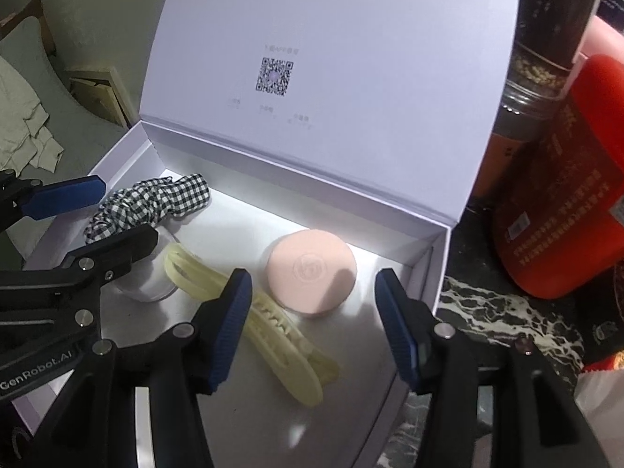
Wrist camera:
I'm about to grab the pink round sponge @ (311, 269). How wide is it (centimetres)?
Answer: 4.9 cm
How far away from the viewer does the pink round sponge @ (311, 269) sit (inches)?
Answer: 6.0 in
